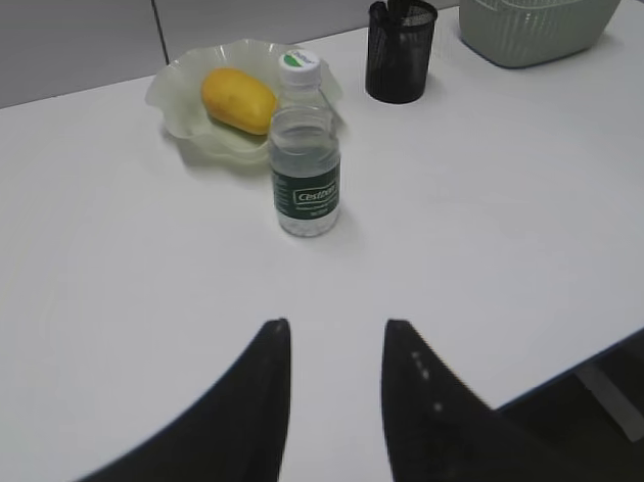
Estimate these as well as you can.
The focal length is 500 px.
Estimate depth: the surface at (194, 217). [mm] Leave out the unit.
488
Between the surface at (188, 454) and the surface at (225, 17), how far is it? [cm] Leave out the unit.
69.5
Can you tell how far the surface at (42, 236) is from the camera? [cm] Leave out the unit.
47.0
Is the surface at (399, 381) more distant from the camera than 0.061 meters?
Yes.
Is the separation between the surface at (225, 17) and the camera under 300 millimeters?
No.
